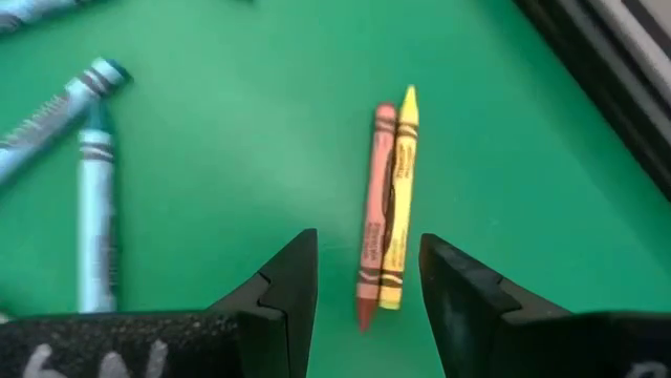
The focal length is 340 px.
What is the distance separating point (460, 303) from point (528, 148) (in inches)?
3.47

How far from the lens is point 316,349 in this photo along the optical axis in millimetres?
119

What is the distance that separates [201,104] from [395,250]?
9.0 cm

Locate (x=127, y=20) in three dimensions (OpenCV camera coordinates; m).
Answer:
(-0.082, -0.065, 0.130)

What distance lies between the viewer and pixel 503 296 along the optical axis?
0.212 feet

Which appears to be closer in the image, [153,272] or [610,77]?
[153,272]

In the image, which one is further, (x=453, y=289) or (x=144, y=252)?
(x=144, y=252)

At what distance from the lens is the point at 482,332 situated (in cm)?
6.8

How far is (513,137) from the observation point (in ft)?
0.448

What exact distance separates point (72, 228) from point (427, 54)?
0.487 feet

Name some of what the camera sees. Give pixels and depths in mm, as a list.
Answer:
- yellow crayon (398, 200): 124 mm
- reddish-brown crayon (372, 211): 123 mm

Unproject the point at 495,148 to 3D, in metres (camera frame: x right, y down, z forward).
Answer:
(0.062, -0.016, 0.135)

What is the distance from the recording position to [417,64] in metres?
0.138

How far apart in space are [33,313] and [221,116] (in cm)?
9.2

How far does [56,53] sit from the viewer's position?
0.415 ft

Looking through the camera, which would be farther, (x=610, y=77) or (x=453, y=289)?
(x=610, y=77)

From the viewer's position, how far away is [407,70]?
0.138m

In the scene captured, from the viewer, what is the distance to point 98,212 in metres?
0.116
